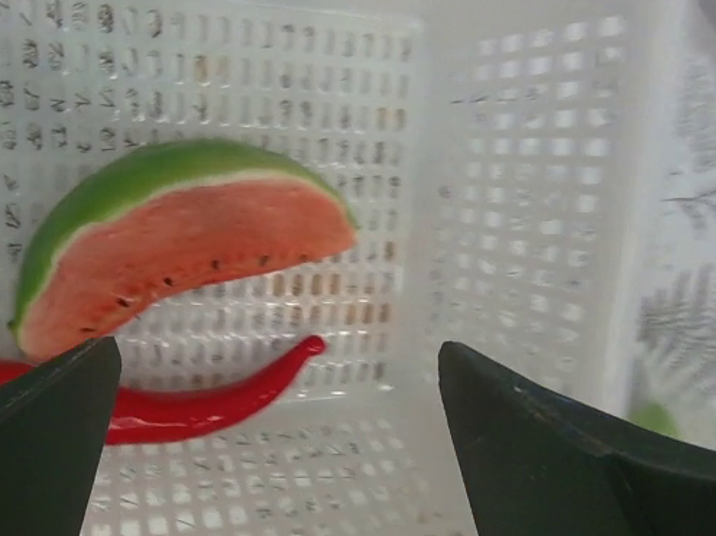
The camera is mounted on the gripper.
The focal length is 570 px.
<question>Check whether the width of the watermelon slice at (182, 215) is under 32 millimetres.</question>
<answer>Nope</answer>
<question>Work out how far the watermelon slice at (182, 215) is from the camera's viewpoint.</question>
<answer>Around 210 millimetres</answer>
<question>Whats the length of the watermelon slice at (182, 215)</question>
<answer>Around 121 millimetres</answer>
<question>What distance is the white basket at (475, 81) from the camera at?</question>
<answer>Around 254 millimetres</answer>
